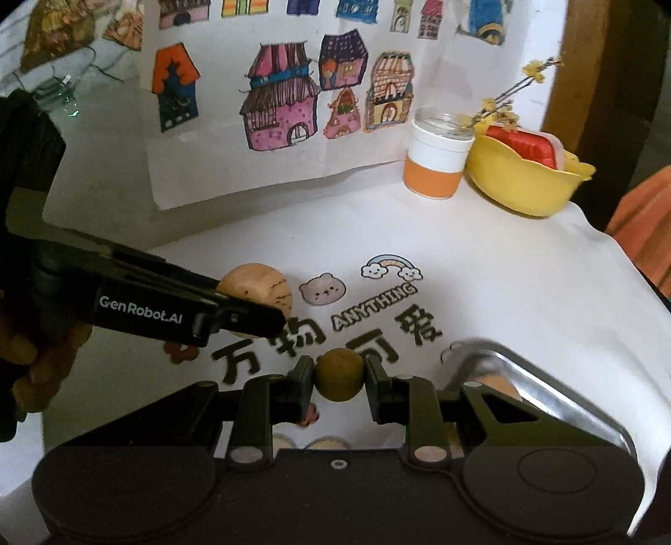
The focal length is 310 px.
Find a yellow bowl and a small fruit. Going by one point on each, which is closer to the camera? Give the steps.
Yellow bowl: pixel (525, 186), depth ≈ 33.9 cm
Small fruit: pixel (339, 369), depth ≈ 13.0 cm
Depths: 13.0 < 33.9
Closer: small fruit
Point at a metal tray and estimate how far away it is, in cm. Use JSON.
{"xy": [466, 360], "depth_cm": 21.6}
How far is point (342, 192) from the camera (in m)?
0.39
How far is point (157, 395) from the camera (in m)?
0.19
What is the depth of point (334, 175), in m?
0.37
